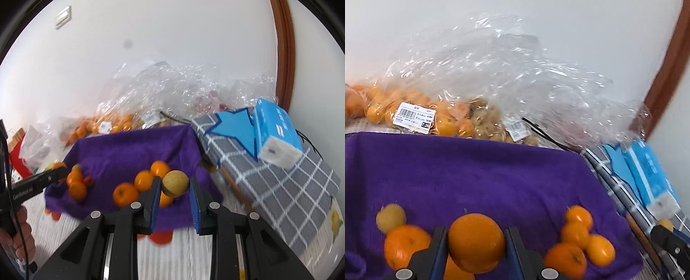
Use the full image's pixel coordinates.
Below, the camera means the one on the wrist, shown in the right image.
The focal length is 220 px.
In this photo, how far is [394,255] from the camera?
0.401ft

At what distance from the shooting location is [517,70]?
382 millimetres

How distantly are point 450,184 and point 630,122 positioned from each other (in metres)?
0.50

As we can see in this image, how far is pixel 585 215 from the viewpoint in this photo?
241 mm

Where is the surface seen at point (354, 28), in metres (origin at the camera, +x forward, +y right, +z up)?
(0.252, -0.250, 0.202)

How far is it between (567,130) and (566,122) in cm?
2.5

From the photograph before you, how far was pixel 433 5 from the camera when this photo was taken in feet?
0.96

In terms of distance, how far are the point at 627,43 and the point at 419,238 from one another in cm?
59.4

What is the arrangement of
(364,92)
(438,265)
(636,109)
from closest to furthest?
(438,265) < (364,92) < (636,109)

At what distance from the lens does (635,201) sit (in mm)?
287

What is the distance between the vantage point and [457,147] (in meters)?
0.26

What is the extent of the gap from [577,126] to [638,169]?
153 millimetres

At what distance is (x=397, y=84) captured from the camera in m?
0.29

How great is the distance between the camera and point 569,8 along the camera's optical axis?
0.38 m

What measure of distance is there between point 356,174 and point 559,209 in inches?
9.44

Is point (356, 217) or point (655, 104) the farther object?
point (655, 104)

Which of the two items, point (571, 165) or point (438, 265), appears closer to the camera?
point (438, 265)

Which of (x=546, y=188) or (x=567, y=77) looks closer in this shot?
(x=546, y=188)

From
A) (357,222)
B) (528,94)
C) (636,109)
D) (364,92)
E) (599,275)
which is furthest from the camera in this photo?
(636,109)

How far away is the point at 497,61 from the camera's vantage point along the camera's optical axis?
1.205 feet

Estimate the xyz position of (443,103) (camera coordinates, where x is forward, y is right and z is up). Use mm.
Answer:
(308, -106, 56)

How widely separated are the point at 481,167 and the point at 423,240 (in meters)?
0.14

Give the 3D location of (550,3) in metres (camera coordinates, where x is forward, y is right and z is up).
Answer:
(0.363, 0.075, 0.267)
